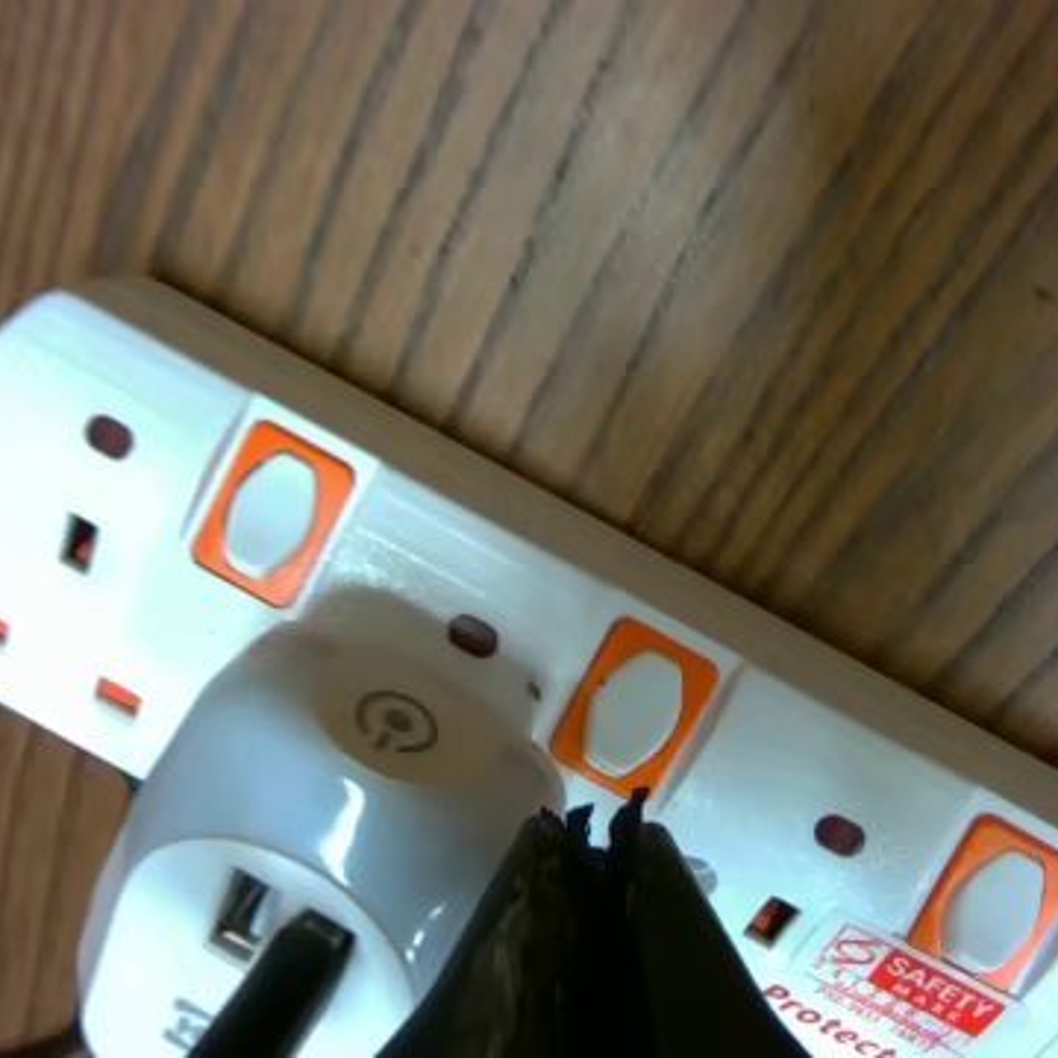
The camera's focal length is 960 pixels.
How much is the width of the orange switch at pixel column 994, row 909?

I'd put it at 1.6 cm.

